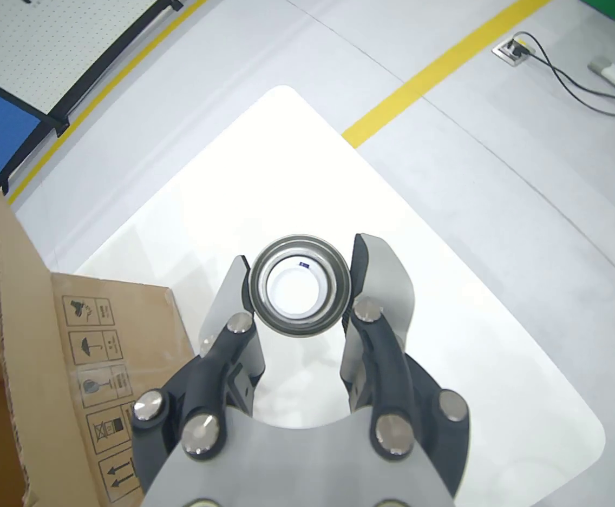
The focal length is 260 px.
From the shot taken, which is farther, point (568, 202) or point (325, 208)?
point (568, 202)

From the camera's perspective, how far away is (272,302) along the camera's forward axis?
0.101m

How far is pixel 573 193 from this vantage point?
764mm

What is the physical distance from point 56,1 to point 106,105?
0.607 metres

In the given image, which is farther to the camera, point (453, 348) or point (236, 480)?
point (453, 348)

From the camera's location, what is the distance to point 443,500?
47 mm

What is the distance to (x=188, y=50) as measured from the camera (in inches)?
58.49

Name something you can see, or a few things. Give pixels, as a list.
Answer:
- box (10,369)
- metal ring (300,326)

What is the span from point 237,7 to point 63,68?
3.956 feet

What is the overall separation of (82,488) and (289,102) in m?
0.455

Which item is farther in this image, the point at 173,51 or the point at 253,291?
the point at 173,51

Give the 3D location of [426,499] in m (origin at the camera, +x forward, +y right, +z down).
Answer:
(0.047, 0.022, 0.047)

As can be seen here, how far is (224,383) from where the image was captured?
7.3 cm

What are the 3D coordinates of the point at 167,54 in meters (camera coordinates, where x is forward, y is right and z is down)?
(1.542, -0.892, -1.245)

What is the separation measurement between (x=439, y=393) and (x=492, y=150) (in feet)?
3.561

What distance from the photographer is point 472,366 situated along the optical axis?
250mm

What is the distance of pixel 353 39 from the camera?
114.6 cm

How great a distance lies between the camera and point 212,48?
1.422 metres
